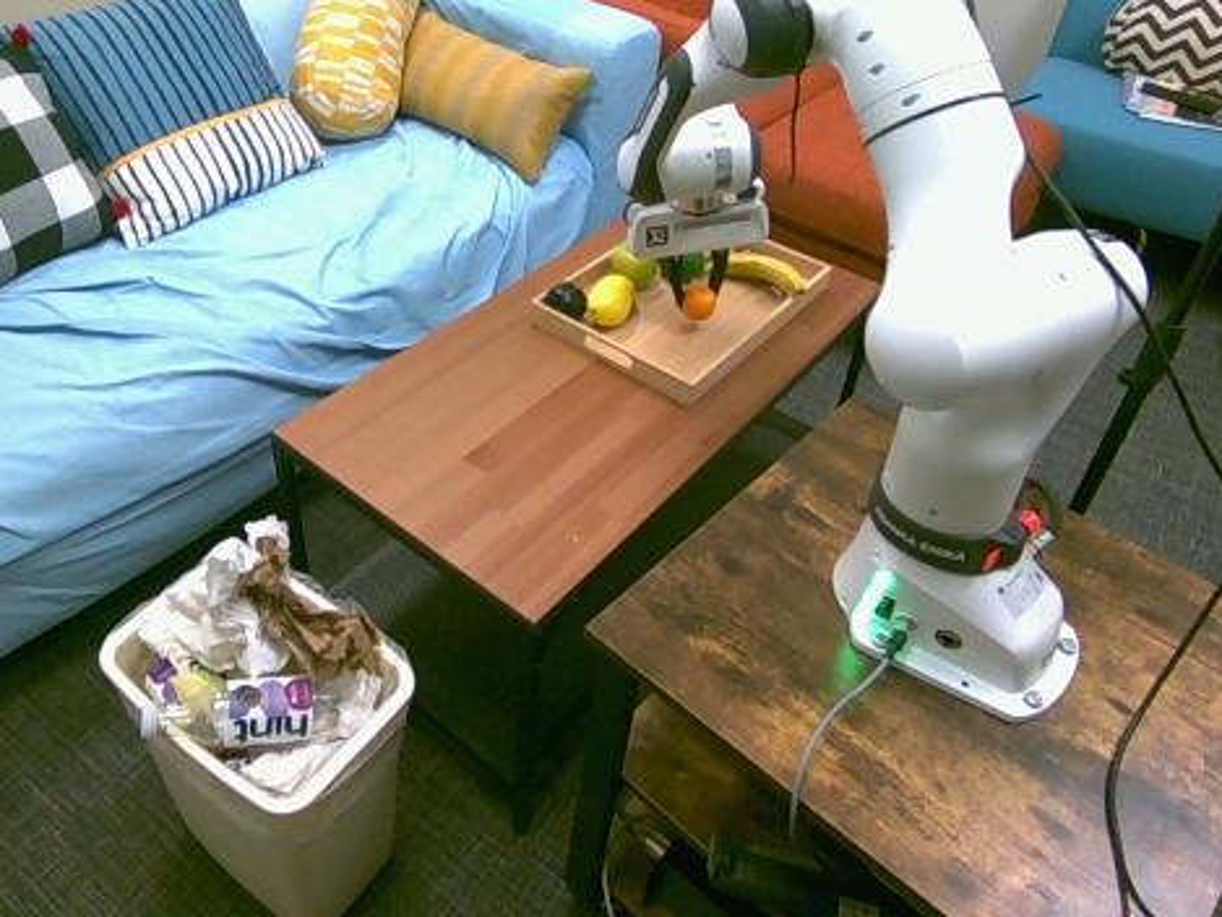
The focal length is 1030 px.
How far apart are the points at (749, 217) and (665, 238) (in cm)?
12.0
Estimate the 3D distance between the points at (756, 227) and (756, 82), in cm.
39.0
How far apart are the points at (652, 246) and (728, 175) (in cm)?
20.0
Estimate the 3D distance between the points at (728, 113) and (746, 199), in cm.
15.6
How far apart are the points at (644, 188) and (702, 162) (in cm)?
7.6
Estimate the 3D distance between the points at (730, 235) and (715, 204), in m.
0.075
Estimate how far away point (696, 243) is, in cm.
145.3
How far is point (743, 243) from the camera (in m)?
1.461
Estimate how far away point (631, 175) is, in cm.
128.4
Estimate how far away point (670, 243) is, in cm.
144.9
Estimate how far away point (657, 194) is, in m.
1.269
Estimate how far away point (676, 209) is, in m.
1.420
